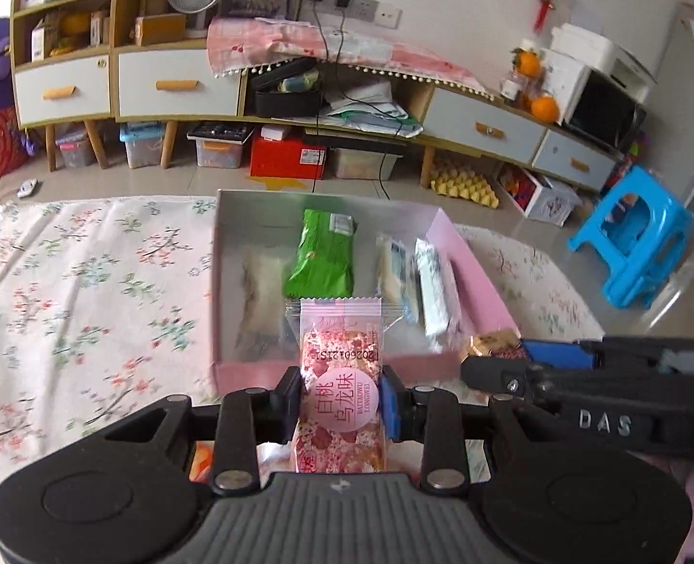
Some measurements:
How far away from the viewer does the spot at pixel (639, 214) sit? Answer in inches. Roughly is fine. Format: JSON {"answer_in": 46}
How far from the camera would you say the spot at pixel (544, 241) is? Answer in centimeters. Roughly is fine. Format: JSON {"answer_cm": 123}
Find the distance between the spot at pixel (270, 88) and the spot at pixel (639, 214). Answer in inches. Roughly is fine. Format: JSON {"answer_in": 61}
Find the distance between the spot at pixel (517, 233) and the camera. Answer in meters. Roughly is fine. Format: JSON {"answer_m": 1.20}
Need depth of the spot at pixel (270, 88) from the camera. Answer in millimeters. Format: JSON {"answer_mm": 874}
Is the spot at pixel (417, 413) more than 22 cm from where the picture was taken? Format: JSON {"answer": false}
